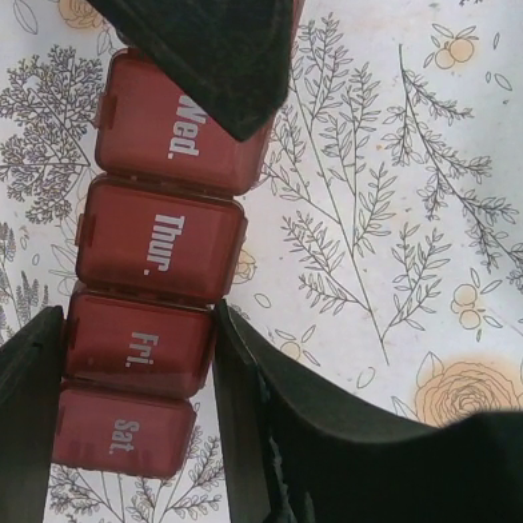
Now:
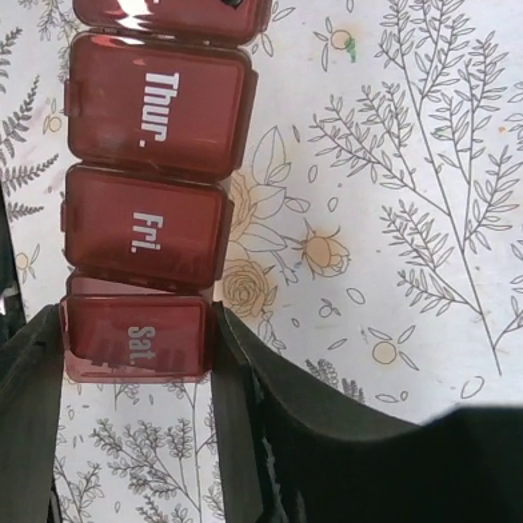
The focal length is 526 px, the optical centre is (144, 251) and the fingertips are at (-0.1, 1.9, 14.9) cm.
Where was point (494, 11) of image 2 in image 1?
[367, 45]
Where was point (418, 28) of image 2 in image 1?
[306, 56]
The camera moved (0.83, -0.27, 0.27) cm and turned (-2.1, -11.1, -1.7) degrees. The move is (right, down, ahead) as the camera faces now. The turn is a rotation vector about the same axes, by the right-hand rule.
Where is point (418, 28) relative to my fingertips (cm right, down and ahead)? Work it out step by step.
Same point in image 1: (306, 56)
Lens distortion: small, but the shift is too small to rely on once the turn is undone
Depth ≈ 20.9 cm
Right of the camera ≈ 11.0 cm
Down from the camera ≈ -9.0 cm
Offset = (right, down, depth) − fingertips = (11.0, -9.0, 20.9) − (-0.1, 1.9, 14.9) = (11.1, -10.9, 6.0) cm
Between the fingers? no
